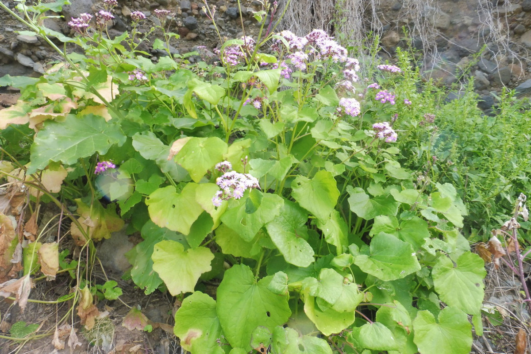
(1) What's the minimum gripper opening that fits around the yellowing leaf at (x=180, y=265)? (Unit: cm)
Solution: About 10.8 cm.
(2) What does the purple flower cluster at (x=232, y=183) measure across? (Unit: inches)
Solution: About 2.7 in.
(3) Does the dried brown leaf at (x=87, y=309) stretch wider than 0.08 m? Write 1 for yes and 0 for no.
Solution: 0
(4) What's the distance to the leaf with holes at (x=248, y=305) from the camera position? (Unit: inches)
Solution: About 22.2 in.
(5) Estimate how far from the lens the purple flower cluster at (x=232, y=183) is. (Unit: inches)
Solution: About 19.9 in.
